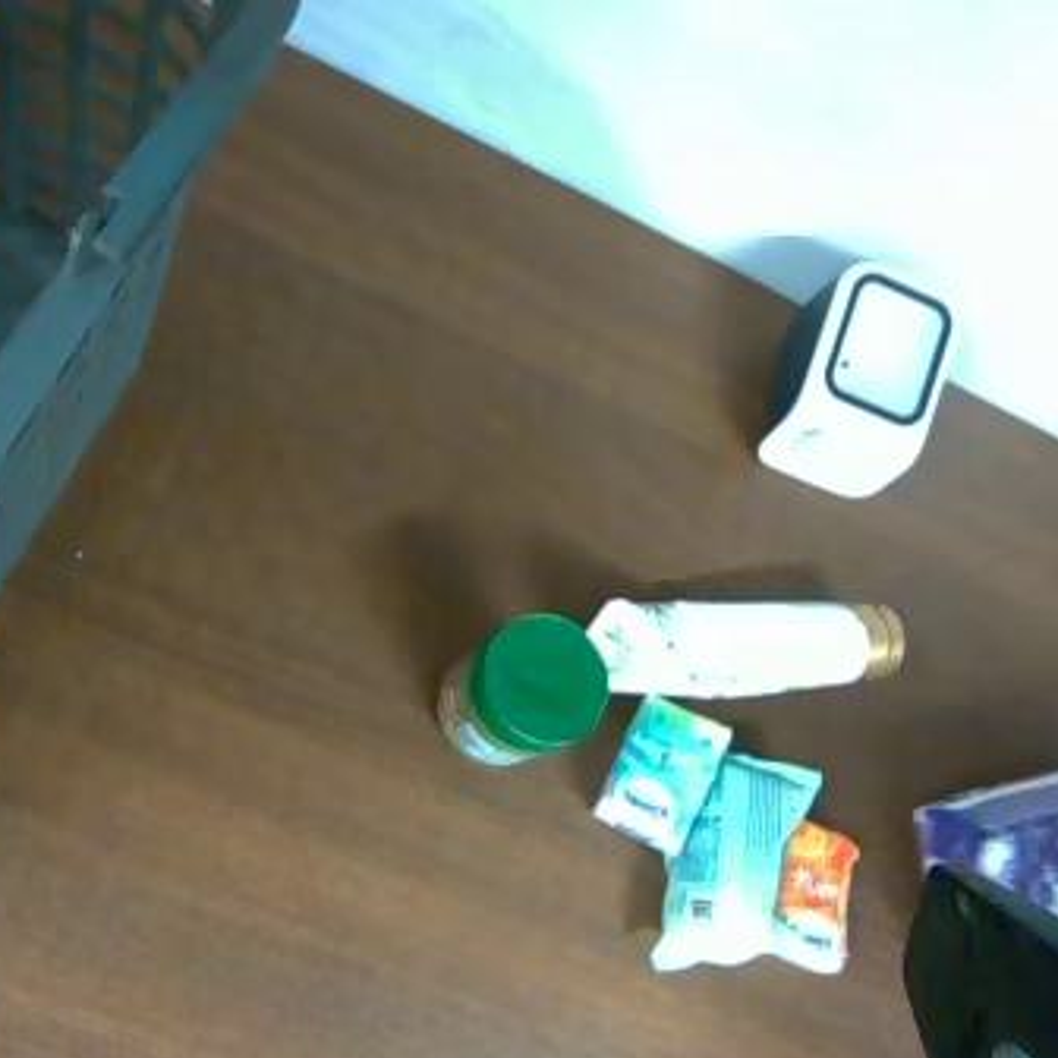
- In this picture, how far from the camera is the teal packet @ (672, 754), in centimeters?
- 56.1 cm.
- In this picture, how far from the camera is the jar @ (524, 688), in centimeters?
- 50.2 cm.
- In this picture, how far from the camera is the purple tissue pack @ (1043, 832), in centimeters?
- 58.8 cm.
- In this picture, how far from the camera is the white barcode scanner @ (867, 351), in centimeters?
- 64.2 cm.
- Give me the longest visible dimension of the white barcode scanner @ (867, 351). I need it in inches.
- 5.6 in.
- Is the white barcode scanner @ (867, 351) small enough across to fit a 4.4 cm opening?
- No.
